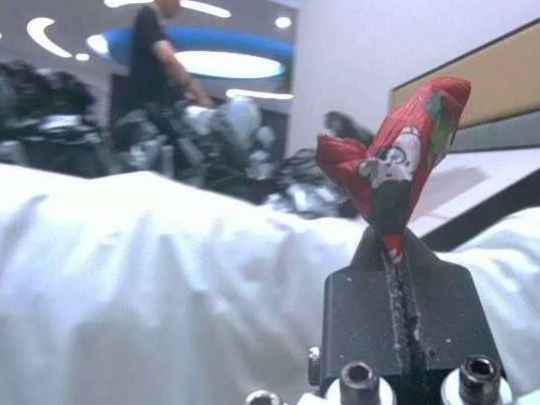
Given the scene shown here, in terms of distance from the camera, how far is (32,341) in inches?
16.19

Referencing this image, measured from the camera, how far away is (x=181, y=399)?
0.439 metres

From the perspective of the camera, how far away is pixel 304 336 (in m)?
0.481

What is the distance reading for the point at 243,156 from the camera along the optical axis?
117.7cm

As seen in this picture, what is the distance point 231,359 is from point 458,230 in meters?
0.378

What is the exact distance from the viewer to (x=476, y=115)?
5.197ft

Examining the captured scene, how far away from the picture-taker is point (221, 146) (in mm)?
1175

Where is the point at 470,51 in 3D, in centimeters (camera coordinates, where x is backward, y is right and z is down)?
(-167.2, 71.2, -40.4)

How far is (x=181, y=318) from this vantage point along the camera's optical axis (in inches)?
17.60

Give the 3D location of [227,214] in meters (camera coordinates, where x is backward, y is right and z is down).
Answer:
(-0.543, -0.043, 0.011)

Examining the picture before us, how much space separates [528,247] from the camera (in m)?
0.574

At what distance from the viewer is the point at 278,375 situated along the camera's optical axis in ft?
1.527

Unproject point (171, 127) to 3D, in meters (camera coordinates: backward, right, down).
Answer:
(-1.180, -0.219, -0.126)
